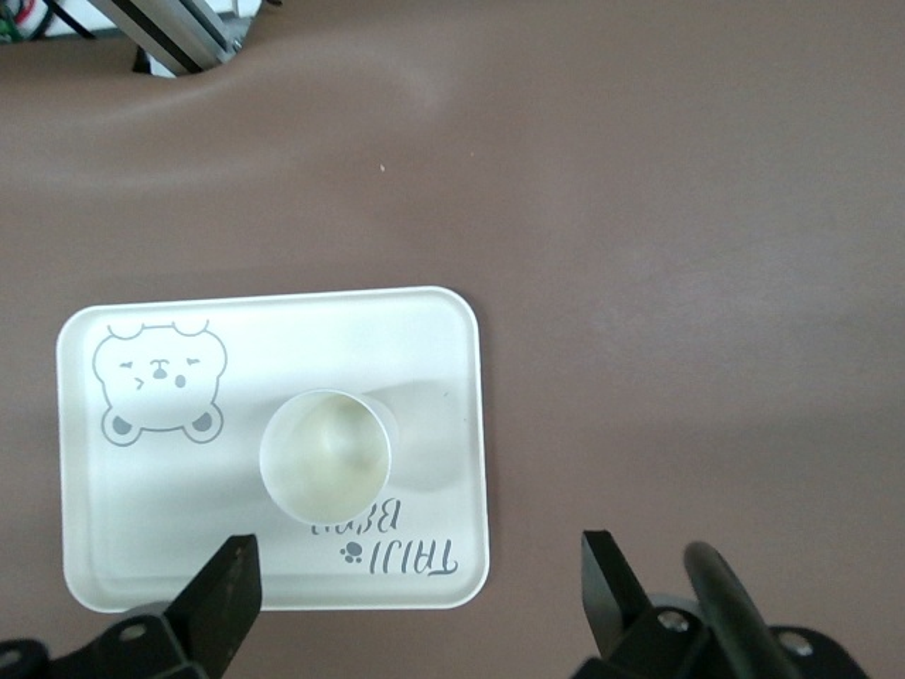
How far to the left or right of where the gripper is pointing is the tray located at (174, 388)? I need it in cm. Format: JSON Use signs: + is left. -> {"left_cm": 19.3}
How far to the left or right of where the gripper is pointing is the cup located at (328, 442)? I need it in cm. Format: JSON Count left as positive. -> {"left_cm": 7.7}
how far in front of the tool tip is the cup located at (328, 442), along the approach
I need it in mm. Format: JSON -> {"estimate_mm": 224}
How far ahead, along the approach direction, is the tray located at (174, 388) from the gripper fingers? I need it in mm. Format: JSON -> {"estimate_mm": 238}
